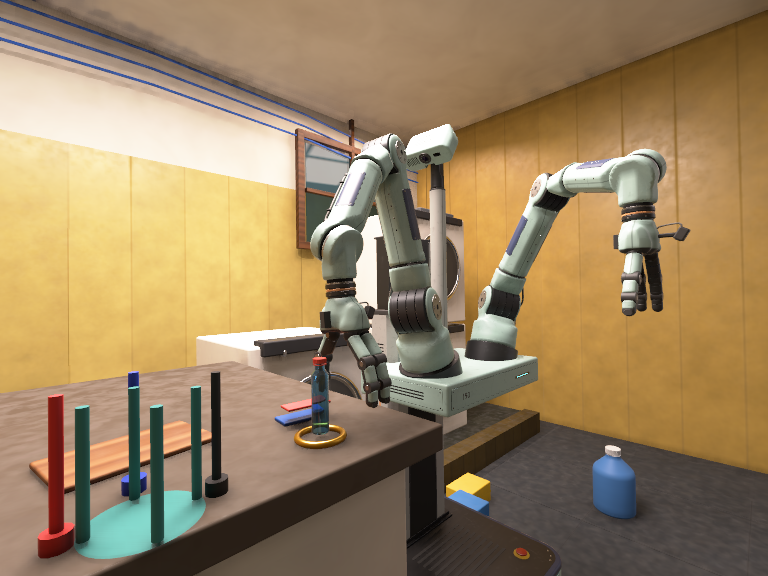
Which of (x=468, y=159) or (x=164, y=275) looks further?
(x=468, y=159)

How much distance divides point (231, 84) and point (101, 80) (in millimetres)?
772

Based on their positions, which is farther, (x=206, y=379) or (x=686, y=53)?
(x=686, y=53)

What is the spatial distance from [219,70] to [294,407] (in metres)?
2.805

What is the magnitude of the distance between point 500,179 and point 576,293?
1.202m

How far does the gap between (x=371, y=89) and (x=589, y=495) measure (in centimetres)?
305.9

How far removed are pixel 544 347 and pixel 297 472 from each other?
2.921 metres

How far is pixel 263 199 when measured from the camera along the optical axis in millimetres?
2892

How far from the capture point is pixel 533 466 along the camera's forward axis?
7.466ft

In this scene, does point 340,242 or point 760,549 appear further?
point 760,549

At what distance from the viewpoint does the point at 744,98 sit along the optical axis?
220.4 cm

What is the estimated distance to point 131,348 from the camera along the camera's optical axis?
7.455ft

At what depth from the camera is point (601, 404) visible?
9.038 feet

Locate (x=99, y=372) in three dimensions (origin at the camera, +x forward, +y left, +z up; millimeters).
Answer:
(2161, 1660, -493)

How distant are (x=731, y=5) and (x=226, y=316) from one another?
3642mm

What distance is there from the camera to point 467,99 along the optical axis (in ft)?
10.127

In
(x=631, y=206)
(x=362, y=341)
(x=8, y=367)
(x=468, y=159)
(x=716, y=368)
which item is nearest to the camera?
(x=362, y=341)

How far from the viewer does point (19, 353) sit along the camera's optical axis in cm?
193.1

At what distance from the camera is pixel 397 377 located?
1001 millimetres

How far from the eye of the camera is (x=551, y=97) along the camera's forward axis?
3008 millimetres

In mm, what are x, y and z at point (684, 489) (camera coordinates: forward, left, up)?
(1991, -1615, -1083)

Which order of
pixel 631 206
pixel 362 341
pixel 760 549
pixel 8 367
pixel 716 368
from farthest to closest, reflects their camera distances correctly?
pixel 716 368 → pixel 8 367 → pixel 760 549 → pixel 631 206 → pixel 362 341

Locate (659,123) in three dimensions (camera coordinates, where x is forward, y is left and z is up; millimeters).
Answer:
(2499, -1859, 1110)
